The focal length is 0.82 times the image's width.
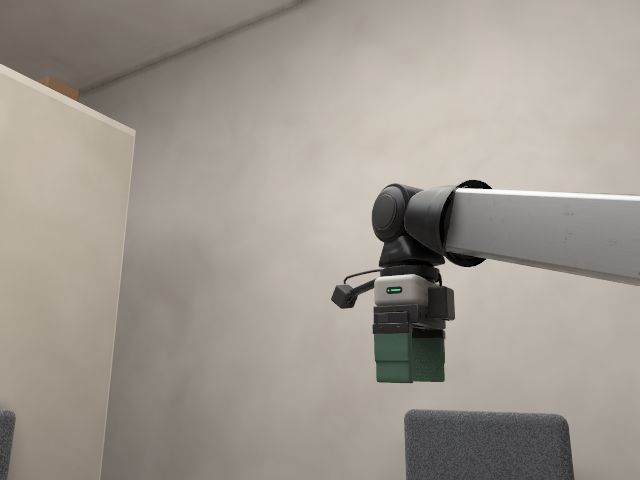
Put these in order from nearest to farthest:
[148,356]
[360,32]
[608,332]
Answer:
[608,332], [360,32], [148,356]

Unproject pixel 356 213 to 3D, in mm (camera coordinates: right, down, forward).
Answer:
(138, -100, 2008)

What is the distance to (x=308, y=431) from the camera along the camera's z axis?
1.907 m

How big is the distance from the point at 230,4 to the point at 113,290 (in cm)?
142.0

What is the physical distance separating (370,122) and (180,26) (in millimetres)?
1165

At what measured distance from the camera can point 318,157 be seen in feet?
7.082

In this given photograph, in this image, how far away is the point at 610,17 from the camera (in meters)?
1.688

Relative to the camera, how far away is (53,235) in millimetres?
1650

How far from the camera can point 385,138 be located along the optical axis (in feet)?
6.613

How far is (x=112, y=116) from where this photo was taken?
9.704 ft

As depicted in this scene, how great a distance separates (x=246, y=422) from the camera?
2.052 meters

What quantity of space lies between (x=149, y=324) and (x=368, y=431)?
1.180m

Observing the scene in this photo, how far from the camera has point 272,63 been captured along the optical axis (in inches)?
94.94

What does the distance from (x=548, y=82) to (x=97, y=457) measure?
1897mm

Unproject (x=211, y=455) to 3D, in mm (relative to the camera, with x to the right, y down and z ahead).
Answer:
(-431, 855, 2101)

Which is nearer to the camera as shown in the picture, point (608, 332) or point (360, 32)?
point (608, 332)

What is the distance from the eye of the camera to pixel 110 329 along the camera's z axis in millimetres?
1785

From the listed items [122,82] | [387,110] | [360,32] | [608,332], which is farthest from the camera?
[122,82]

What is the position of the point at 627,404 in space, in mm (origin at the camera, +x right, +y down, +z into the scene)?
(834, 446, 1437)

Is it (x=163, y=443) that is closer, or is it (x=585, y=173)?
(x=585, y=173)

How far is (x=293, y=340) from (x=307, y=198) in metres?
0.566

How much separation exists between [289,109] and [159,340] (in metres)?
1.182
